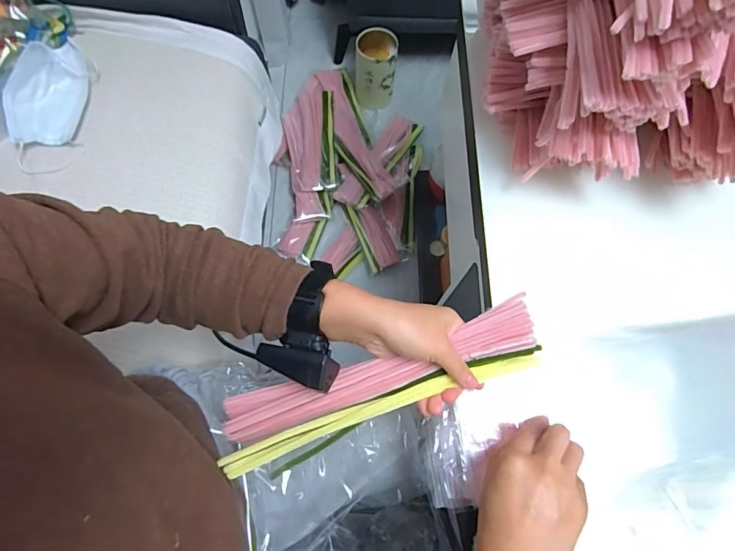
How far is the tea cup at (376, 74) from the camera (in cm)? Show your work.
Opposite edges: (376, 26), (376, 110)
True span ≈ 21.9 cm
Span in pixels = 110 − 26 = 84 px
Focal length ≈ 440 px
Depth = focal length × true span / span in pixels = 440 × 21.9 / 84 = 114.7 cm
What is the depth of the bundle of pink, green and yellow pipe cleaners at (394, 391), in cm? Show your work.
Opposite edges: (228, 439), (532, 325)
True span ≈ 29.4 cm
Span in pixels = √((532 − 228)² + (439 − 325)²) = 325 px
Depth = focal length × true span / span in pixels = 440 × 29.4 / 325 = 39.8 cm
